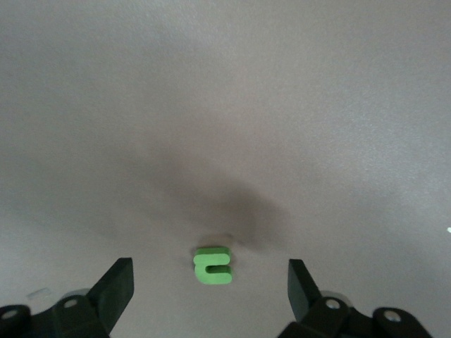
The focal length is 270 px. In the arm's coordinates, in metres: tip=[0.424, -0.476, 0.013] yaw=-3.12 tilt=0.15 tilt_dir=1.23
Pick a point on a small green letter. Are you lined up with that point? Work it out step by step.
Small green letter: pixel (212, 270)
Spot straight below the gripper: (213, 262)
Offset right in the image ≈ -0.001 m
Offset up in the image ≈ -0.009 m
Image right, in the arm's axes = (cos(yaw), sin(yaw)) = (cos(-3.12), sin(-3.12)) = (-1.000, -0.022)
Image up, in the arm's axes = (-sin(yaw), cos(yaw)) = (0.022, -1.000)
Move = offset right * image right + offset up * image up = -0.001 * (-1.000, -0.022) + (-0.009) * (0.022, -1.000) = (0.001, 0.009) m
New position = tip + move = (0.424, -0.476) + (0.001, 0.009) = (0.425, -0.467) m
Length of the move = sqrt(0.001^2 + 0.009^2) = 0.009 m
Lined up (within 0.02 m)? 0.009 < 0.02, so yes
